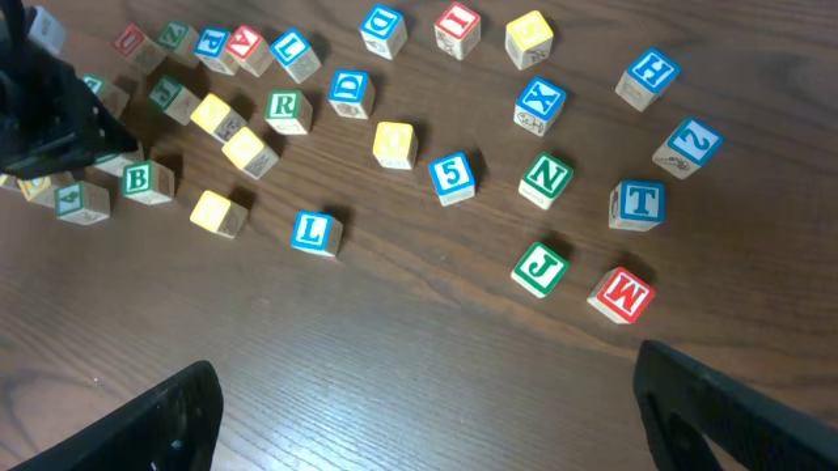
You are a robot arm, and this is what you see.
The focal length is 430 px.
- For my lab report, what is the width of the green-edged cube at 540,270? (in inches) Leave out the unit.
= 1.2
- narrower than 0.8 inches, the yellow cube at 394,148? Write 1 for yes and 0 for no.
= 0
